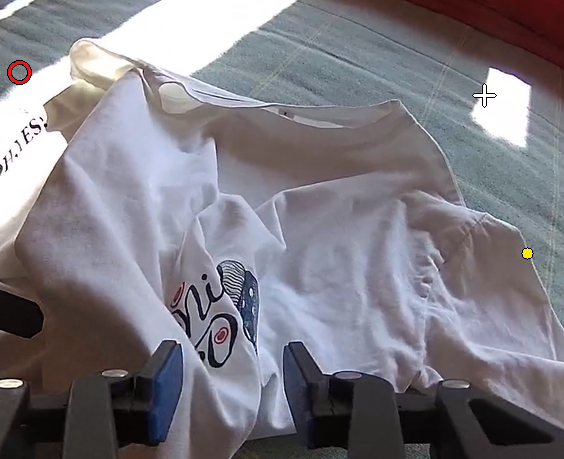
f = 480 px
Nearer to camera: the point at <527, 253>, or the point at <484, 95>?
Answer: the point at <527, 253>
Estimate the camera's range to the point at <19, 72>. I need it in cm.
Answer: ~43.6 centimeters
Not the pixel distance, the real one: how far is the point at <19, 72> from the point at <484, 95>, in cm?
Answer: ~52.5 centimeters
